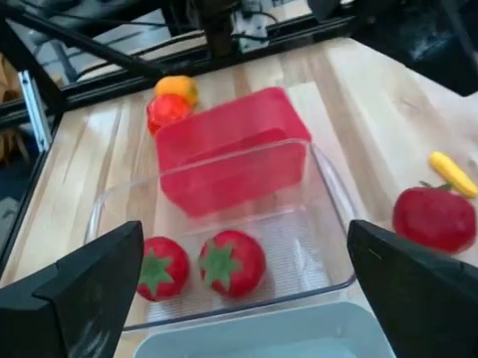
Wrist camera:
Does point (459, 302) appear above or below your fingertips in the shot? Below
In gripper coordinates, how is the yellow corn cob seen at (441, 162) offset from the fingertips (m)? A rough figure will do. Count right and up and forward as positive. [0.25, -0.05, 0.25]
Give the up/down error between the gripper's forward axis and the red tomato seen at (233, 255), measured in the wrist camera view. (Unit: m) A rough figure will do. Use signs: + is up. -0.11
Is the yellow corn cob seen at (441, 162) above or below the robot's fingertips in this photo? Above
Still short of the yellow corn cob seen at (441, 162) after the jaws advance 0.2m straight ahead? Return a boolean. True
